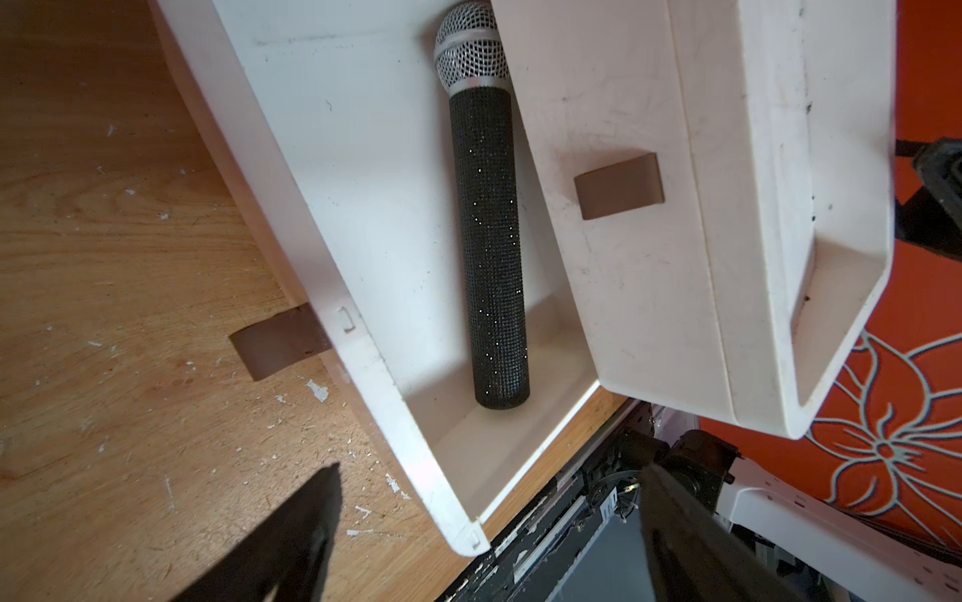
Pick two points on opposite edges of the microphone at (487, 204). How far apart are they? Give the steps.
Actual size ≈ 3.7 cm
Edge pixels: (459, 208), (517, 201)
Size in pixels = sqrt((517 - 459)^2 + (208 - 201)^2) = 58 px
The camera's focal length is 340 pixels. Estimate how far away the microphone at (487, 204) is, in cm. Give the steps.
Distance = focal length * actual size / size in pixels = 340 * 3.7 / 58 = 21.7 cm
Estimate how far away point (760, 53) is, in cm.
11.5
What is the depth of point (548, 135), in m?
0.172
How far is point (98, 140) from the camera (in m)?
0.185
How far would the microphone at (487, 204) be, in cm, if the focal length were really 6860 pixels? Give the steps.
Distance = focal length * actual size / size in pixels = 6860 * 3.7 / 58 = 437.6 cm
